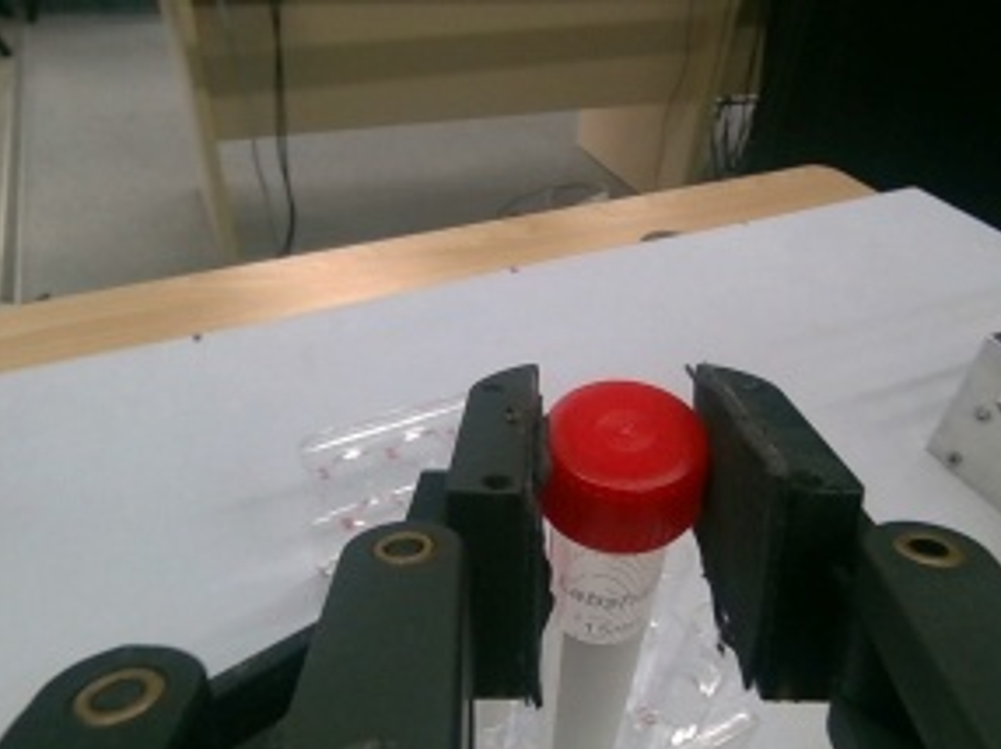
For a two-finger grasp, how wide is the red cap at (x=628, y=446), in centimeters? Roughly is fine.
2
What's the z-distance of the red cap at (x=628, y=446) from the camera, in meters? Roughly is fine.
0.10
